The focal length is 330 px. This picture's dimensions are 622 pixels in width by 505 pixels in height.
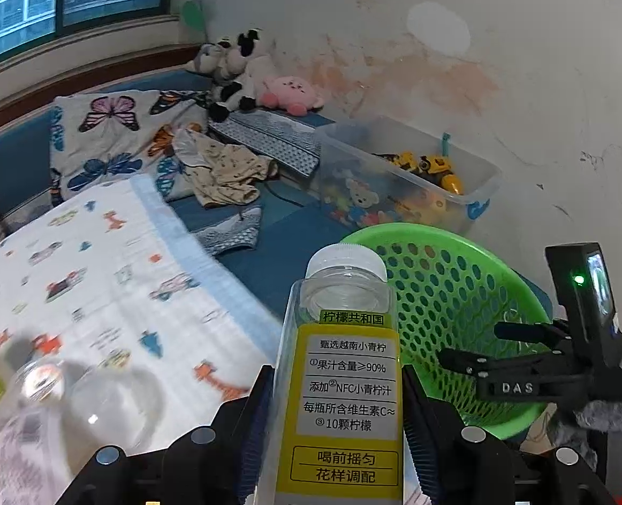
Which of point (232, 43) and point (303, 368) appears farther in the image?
point (232, 43)

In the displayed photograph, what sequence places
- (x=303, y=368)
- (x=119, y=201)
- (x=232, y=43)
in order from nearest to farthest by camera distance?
(x=303, y=368) < (x=119, y=201) < (x=232, y=43)

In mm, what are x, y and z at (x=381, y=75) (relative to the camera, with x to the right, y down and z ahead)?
(210, -566, 917)

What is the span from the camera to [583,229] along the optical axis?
660 mm

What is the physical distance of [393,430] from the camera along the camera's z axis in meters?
0.081

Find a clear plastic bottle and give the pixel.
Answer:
(344, 435)

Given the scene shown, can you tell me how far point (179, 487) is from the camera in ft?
0.178

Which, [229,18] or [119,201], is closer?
[119,201]

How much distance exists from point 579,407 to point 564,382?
0.028 m

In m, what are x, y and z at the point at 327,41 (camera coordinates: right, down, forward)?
(0.042, -0.740, 0.983)

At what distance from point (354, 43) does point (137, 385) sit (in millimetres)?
1095

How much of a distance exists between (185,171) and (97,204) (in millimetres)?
601

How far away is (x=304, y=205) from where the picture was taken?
98.4cm

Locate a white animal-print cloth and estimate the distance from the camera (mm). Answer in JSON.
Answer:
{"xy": [111, 269], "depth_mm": 312}

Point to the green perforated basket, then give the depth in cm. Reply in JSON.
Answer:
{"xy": [448, 301], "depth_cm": 42.8}

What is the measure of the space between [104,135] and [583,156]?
1372 mm

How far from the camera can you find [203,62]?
110.8cm

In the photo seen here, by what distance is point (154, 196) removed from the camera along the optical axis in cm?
42.7

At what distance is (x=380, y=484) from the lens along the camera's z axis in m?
0.070

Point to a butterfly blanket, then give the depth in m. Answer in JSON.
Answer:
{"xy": [116, 141], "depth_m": 0.901}

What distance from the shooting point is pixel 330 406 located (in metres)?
0.088
